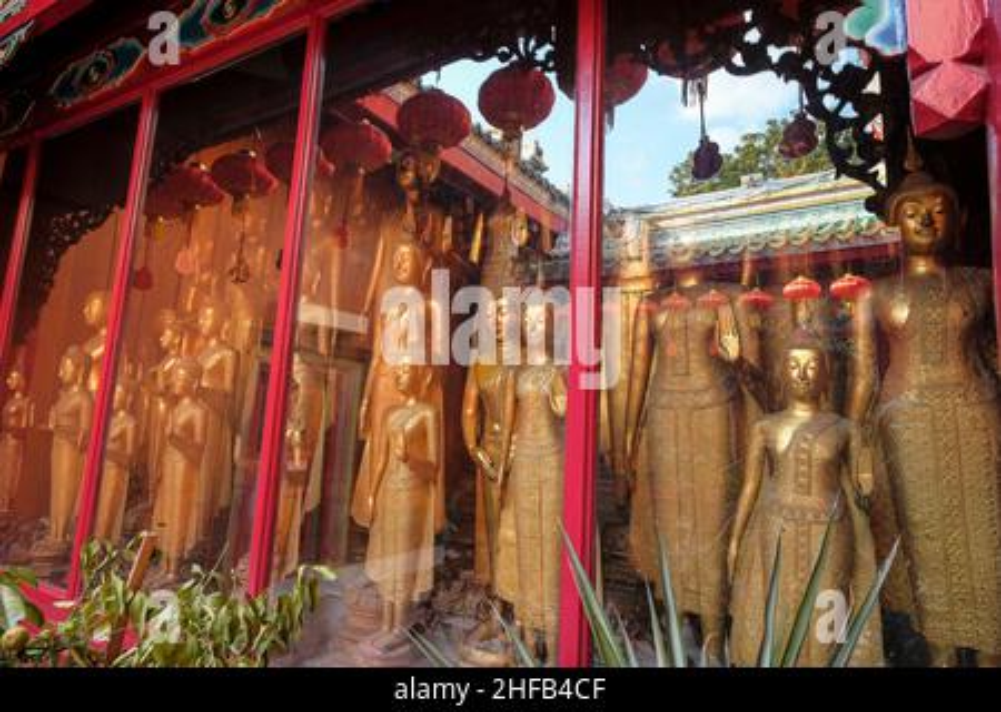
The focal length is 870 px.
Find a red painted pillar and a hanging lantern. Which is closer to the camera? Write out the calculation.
Red painted pillar: at (288, 310), depth ≈ 328.3 cm
Hanging lantern: at (241, 190), depth ≈ 387.6 cm
Depths: 328.3 < 387.6
Answer: red painted pillar
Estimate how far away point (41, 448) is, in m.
4.459
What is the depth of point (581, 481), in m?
2.544
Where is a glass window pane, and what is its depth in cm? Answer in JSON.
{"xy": [201, 319], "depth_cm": 394.0}
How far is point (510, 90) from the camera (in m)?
3.169
